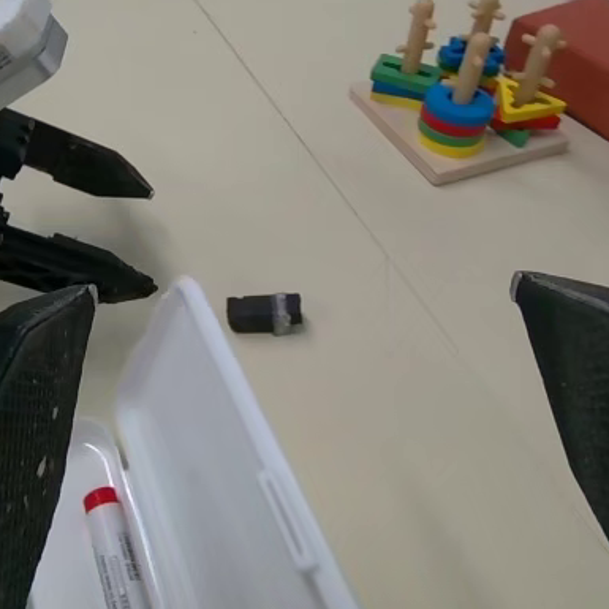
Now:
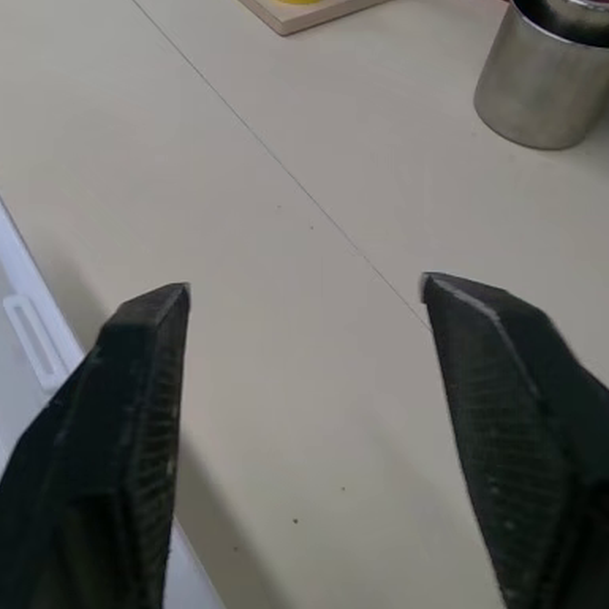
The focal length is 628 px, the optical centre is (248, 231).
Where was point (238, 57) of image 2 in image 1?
[393, 203]
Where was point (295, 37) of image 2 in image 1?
[447, 187]
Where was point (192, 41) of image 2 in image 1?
[351, 183]
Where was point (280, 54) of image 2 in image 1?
[433, 204]
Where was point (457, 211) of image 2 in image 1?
hidden
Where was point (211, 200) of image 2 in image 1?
[368, 347]
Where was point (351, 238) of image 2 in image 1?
[501, 404]
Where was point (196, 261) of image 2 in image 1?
[354, 408]
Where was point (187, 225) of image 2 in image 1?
[346, 370]
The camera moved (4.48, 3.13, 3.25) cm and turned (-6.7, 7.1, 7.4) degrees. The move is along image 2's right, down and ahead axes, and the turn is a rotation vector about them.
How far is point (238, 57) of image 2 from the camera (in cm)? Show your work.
Same point in image 1: (393, 203)
Lens distortion: small
With the camera's turn undone = (393, 203) rotated by (6.7, -7.1, -7.4) degrees = (305, 117)
Disparity in x = 305 − 238 = 67 px
Pixels from centre = 305 − 248 = 57 px
Depth = (focal length × move right − pixels from centre × move ahead) ÷ disparity = (628 × 4.48 − 57 × 3.25) ÷ 67 = (2813.44 − 185.25) ÷ 67 = 2628.19 ÷ 67 = 39.2 cm
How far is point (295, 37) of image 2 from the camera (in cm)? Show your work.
Same point in image 1: (447, 187)
Lens distortion: small
With the camera's turn undone = (447, 187) rotated by (6.7, -7.1, -7.4) degrees = (355, 95)
Disparity in x = 355 − 295 = 60 px
Pixels from centre = 355 − 248 = 107 px
Depth = (focal length × move right − pixels from centre × move ahead) ÷ disparity = (628 × 4.48 − 107 × 3.25) ÷ 60 = (2813.44 − 347.75) ÷ 60 = 2465.69 ÷ 60 = 41.1 cm
